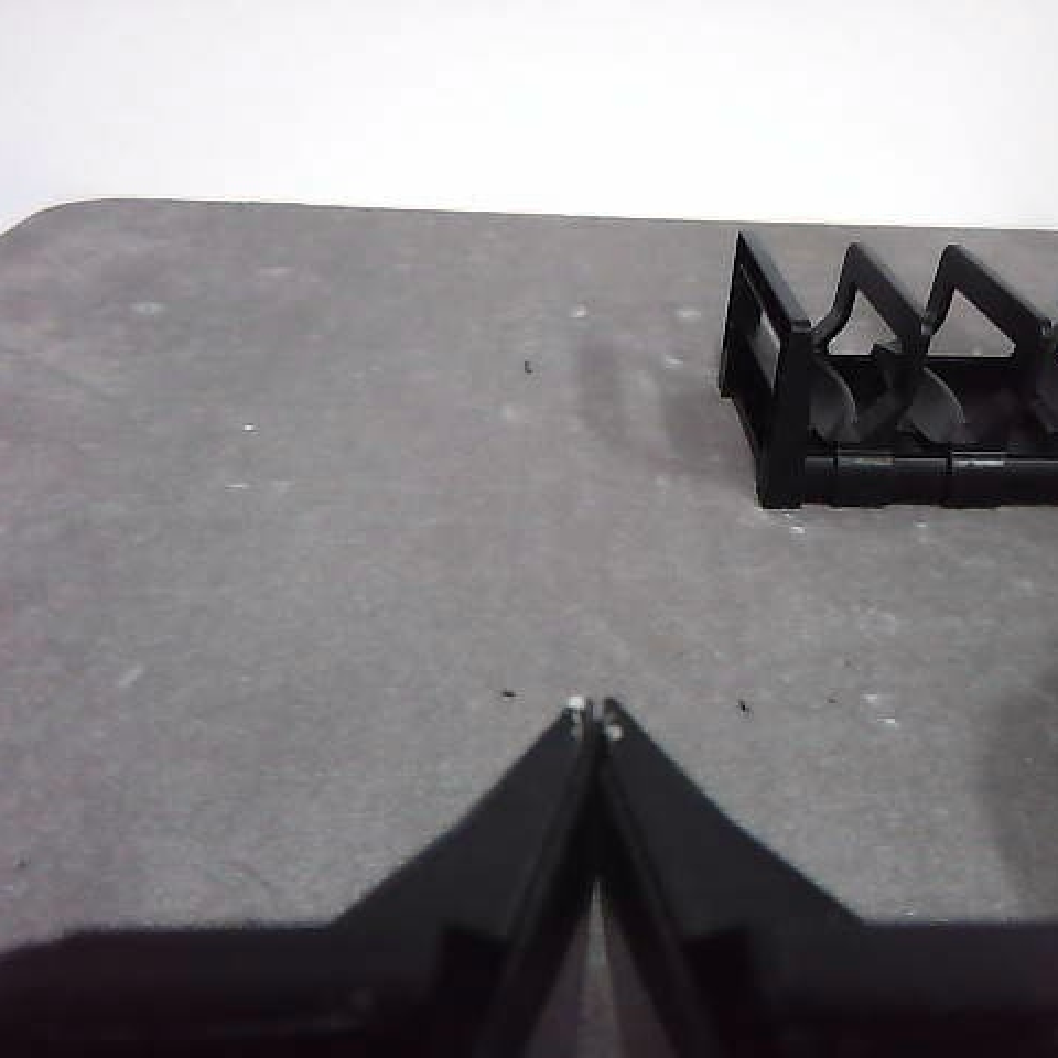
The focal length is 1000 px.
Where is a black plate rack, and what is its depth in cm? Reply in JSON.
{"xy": [889, 424], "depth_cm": 40.1}
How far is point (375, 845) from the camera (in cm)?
25.4
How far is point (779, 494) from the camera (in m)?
0.403
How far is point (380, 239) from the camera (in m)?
0.669
